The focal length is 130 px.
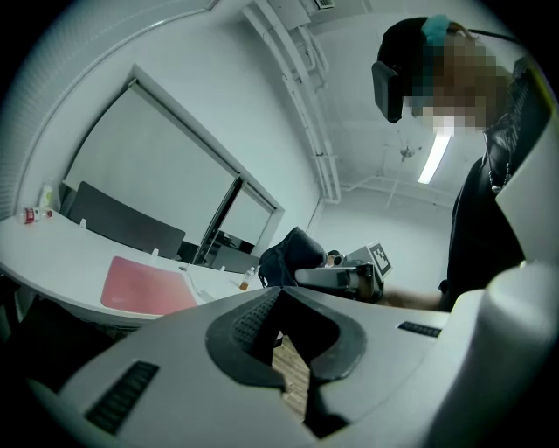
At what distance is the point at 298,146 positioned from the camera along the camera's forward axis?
1.725m

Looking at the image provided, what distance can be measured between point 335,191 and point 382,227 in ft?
3.764

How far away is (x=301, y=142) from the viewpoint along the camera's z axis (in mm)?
1776

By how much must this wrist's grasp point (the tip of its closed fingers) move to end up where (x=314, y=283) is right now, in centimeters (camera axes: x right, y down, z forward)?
(3.9, 2.9, 5.9)

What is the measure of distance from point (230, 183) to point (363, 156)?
2348mm

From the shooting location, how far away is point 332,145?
2136mm

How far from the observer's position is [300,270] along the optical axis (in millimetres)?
178

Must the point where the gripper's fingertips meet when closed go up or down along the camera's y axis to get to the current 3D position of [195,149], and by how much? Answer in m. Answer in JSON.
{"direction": "up", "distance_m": 0.659}

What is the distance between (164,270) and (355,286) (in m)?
0.954

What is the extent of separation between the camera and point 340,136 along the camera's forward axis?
6.254ft

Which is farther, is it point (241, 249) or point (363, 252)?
point (241, 249)

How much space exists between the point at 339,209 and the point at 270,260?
2.759 m

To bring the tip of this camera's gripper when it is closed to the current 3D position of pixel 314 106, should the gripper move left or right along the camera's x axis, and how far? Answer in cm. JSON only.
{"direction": "right", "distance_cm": 39.1}

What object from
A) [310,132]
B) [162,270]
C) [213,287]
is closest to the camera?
[162,270]

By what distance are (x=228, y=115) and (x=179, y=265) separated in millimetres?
1245

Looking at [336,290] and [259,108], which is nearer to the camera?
[336,290]

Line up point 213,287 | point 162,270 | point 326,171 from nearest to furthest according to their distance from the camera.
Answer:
point 162,270
point 213,287
point 326,171

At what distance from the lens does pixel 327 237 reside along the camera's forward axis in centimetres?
253.3

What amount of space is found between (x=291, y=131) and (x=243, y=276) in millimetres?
1865

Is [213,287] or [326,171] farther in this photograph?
[326,171]

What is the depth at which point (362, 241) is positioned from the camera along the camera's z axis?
7.285 ft

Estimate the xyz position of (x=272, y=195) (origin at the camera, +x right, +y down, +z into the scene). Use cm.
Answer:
(-9.2, -32.9, 154.6)

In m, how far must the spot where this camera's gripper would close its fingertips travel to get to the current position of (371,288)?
0.144

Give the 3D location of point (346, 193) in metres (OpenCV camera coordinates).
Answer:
(1.463, -0.647, 2.690)

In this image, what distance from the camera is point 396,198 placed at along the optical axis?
2172mm

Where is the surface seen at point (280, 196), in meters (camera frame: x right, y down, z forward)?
(0.012, -0.344, 1.672)

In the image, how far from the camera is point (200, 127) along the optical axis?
2.560ft
